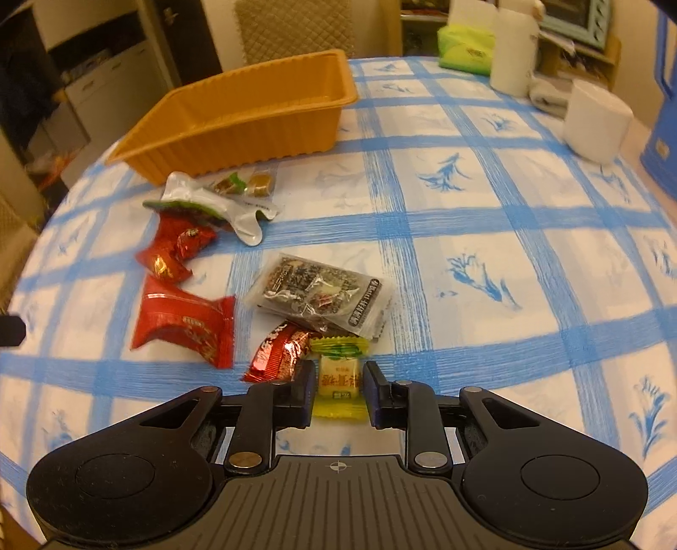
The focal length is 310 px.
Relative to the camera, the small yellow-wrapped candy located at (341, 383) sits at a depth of 153 mm.
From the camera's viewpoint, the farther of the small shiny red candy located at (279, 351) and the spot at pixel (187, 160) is the spot at pixel (187, 160).
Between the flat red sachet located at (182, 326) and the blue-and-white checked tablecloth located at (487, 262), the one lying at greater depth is the blue-and-white checked tablecloth.
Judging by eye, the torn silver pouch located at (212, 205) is 234 mm from the camera.
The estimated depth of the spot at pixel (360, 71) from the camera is 455 mm.
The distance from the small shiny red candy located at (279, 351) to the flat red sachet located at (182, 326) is 60 mm.
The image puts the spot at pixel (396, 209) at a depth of 244 mm.
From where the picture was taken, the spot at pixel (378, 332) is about 174 mm away.
